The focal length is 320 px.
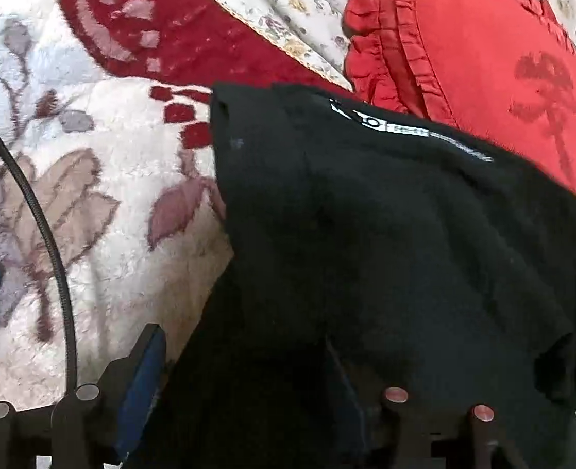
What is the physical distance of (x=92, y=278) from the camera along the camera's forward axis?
119mm

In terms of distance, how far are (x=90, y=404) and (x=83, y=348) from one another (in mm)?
57

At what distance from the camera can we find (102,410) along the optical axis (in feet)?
0.196

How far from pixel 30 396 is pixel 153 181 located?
124 millimetres

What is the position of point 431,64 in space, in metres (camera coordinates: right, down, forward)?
(0.125, -0.142, 0.221)

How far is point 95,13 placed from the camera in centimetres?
15.9

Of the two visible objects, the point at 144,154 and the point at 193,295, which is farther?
the point at 144,154

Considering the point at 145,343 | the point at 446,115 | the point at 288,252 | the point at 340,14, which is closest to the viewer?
the point at 145,343

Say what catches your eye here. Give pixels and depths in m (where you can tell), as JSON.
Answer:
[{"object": "patterned blanket", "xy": [99, 137], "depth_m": 0.161}, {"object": "red cushion", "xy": [516, 91]}]

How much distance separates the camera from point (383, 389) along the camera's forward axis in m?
0.077

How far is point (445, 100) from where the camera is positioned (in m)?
0.226

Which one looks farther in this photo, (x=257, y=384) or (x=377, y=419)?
(x=257, y=384)

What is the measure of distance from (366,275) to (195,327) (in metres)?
0.077

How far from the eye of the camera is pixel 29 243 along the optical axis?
118 mm

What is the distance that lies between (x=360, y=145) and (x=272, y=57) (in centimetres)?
14.2

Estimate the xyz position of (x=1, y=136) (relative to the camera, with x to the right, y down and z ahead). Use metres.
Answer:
(-0.169, -0.065, 0.127)

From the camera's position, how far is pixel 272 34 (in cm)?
28.7

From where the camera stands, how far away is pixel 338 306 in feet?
0.407
